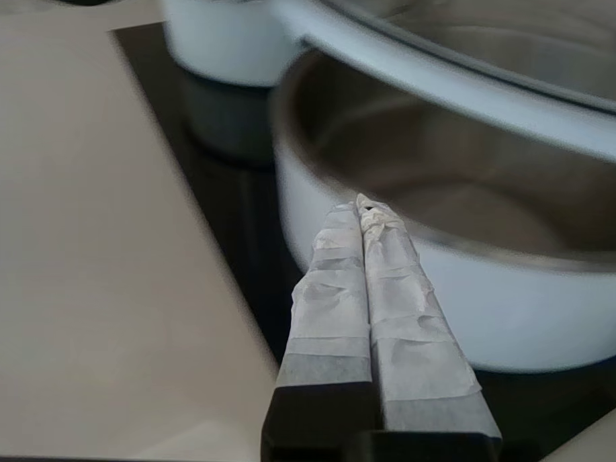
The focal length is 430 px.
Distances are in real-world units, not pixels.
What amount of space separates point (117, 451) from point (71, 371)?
6.5 centimetres

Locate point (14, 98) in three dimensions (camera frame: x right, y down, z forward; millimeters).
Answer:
(-367, -166, 554)

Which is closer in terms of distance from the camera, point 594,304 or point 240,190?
point 594,304

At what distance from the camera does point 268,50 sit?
0.51m

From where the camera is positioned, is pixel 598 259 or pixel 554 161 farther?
pixel 554 161

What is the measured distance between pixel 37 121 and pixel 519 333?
0.54 metres

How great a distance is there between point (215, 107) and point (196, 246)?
9.10 inches

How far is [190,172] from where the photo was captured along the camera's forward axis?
1.394 ft

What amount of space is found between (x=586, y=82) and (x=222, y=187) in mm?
343

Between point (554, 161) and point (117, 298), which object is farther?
point (554, 161)

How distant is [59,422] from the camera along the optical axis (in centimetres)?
25.2

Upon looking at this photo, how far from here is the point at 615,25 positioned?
1.194 feet

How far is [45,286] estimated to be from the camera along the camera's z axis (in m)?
0.33

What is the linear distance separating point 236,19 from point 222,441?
16.89 inches

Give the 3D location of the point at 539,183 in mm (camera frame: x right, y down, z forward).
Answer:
(206, -42, 374)

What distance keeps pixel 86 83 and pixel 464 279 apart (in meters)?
0.56

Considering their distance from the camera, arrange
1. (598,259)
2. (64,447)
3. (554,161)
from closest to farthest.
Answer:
(598,259)
(64,447)
(554,161)

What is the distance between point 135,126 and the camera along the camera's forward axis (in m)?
0.49

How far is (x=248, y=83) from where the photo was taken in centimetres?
54.0

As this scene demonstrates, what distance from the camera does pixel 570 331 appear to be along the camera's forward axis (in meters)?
0.23

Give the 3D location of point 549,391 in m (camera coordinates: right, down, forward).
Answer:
(0.145, 0.096, 0.250)

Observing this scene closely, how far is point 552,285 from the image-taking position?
20.2 centimetres

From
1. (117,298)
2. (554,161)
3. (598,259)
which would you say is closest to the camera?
(598,259)
